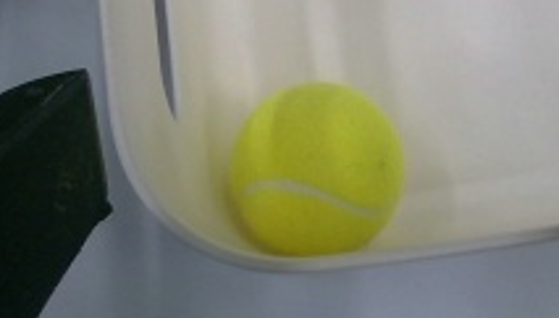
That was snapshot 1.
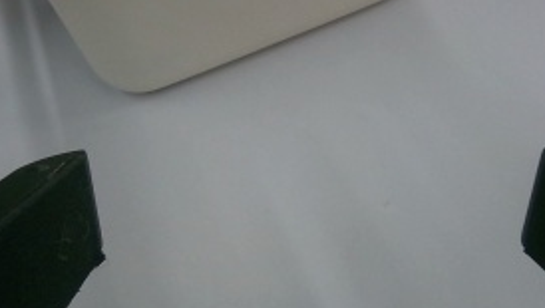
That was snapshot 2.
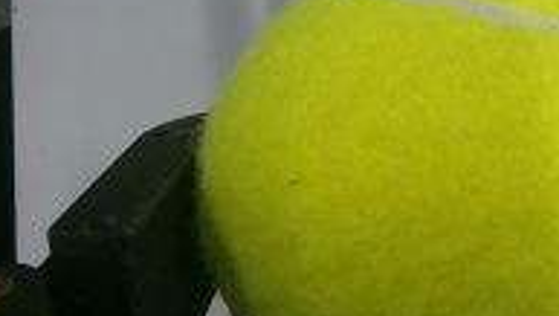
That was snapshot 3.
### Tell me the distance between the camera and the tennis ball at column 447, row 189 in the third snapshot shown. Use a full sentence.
By my estimate, the tennis ball at column 447, row 189 in the third snapshot shown is 6.6 cm from the camera.

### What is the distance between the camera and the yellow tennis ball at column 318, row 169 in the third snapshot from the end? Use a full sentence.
The yellow tennis ball at column 318, row 169 in the third snapshot from the end has a depth from the camera of 20.5 cm.

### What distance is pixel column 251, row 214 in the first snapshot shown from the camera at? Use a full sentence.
Measured from the camera, pixel column 251, row 214 in the first snapshot shown is 21.4 cm away.

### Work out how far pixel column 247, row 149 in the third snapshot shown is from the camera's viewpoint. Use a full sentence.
Seen from the camera, pixel column 247, row 149 in the third snapshot shown lies at a depth of 7.8 cm.

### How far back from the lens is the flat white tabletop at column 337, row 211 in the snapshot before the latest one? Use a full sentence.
Measured from the camera, the flat white tabletop at column 337, row 211 in the snapshot before the latest one is 23.6 cm away.

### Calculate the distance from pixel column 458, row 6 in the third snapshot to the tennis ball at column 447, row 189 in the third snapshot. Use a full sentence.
A string stretched from pixel column 458, row 6 in the third snapshot to the tennis ball at column 447, row 189 in the third snapshot would measure 2.3 cm.

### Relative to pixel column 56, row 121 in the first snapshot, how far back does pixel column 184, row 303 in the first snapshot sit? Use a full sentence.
Subtracting the depth of pixel column 56, row 121 in the first snapshot from that of pixel column 184, row 303 in the first snapshot gives 17.3 cm.

